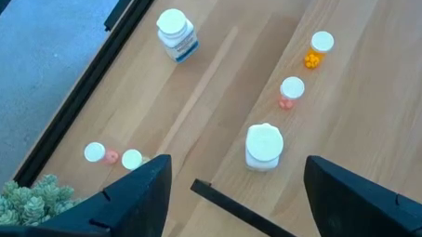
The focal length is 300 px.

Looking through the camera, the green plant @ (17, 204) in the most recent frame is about 34.1 centimeters away.
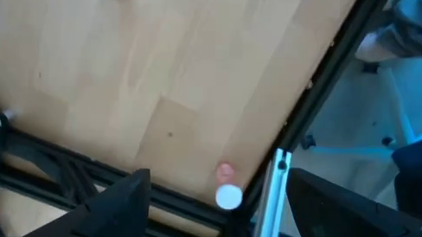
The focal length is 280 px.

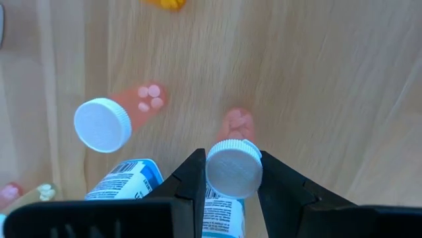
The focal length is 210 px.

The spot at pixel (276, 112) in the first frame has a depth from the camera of 41.6 centimeters.
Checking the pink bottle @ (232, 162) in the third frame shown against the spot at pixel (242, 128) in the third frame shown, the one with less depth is the pink bottle @ (232, 162) in the third frame shown.
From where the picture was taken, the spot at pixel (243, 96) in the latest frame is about 15.1 centimeters away.
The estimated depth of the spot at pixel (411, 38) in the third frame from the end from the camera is 42.5 centimeters.
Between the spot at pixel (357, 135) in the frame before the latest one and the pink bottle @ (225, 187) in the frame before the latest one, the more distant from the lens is the spot at pixel (357, 135) in the frame before the latest one.
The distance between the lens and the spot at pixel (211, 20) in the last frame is 13.6 centimeters.
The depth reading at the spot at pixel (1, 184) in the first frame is 133.8 centimeters.
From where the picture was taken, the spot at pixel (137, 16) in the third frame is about 14.1 centimeters away.
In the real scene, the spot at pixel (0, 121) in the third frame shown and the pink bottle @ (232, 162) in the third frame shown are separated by 30.1 centimeters, point to point.
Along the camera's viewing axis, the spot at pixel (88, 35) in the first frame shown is 147.5 centimeters out.
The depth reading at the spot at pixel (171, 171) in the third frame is 18.2 centimeters.
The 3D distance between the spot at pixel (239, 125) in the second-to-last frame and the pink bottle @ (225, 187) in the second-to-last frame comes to 7.8 centimeters.
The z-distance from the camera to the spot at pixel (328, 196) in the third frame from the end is 8.7 centimeters.
